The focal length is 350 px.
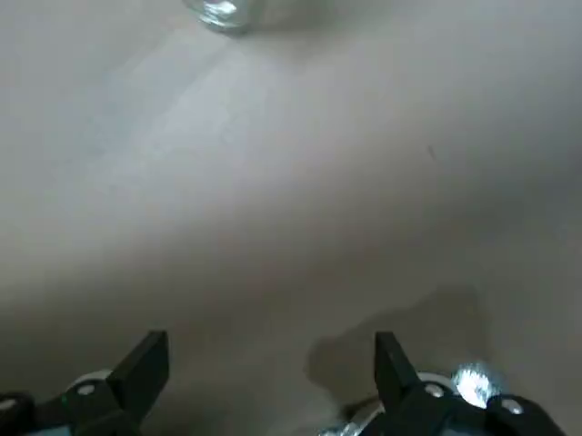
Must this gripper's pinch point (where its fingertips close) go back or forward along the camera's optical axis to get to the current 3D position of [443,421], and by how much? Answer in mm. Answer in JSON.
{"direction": "back", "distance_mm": 72}

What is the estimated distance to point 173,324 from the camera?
0.33 m

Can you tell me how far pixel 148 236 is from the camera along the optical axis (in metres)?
0.32

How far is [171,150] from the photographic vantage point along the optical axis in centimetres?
30.9

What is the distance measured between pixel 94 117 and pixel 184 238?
13.6 cm

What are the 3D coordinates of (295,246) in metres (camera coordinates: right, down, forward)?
(0.002, 0.020, 0.305)

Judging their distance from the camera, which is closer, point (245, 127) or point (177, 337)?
point (245, 127)

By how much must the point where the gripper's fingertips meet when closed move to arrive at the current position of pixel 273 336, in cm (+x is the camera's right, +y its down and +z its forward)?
(-0.9, 5.1, 16.1)

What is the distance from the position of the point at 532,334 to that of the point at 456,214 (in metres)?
0.12

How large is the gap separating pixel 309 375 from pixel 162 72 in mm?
297

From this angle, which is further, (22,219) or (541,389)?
(22,219)

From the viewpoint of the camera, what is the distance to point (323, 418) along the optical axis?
0.32m

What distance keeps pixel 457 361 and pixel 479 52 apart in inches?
9.96

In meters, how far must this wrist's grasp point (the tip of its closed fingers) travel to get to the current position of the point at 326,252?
0.15

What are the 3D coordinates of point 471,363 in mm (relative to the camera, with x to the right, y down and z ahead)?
(152, 120, 298)

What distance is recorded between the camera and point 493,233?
0.28m

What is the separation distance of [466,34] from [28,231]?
0.42 m

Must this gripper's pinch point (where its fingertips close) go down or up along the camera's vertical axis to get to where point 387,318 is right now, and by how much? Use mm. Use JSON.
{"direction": "down", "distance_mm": 31}

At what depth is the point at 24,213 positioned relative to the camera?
0.33 metres

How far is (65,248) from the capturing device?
0.33 metres

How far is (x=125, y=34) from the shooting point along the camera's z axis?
30.3cm

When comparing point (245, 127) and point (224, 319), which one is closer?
point (245, 127)

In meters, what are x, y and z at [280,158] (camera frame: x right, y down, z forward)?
(-0.010, -0.055, 0.299)

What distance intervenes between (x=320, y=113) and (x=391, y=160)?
0.229 feet

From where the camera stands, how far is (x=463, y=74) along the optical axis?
274 millimetres
